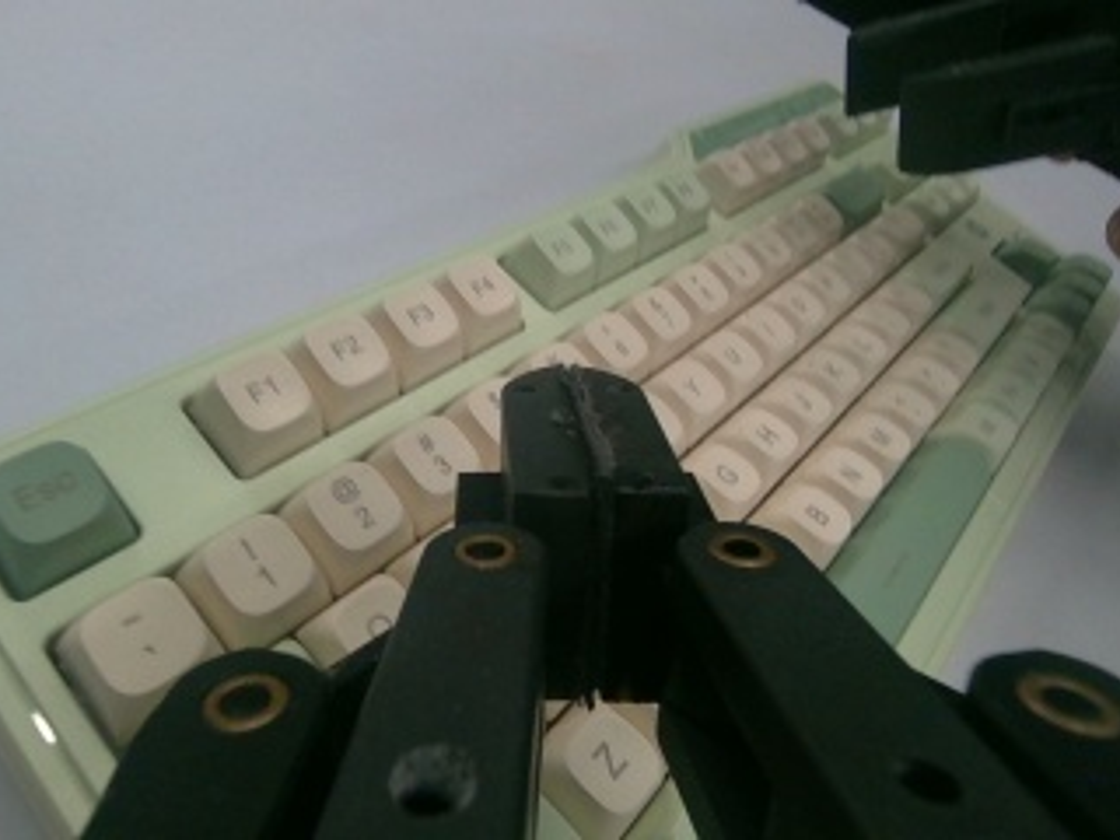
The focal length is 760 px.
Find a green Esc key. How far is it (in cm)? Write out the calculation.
Pixel: (47, 516)
Opposite edges: (15, 460), (75, 570)
Size in pixels = sqrt((75 - 15)^2 + (570 - 460)^2) = 125 px
Physical size: about 1.8 cm
Depth = focal length * physical size / size in pixels = 760 * 1.8 / 125 = 10.9 cm
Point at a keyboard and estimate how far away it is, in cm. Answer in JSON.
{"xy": [855, 330], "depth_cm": 20.9}
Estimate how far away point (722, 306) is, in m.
0.194
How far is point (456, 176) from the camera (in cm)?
26.2
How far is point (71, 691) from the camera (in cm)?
10.5
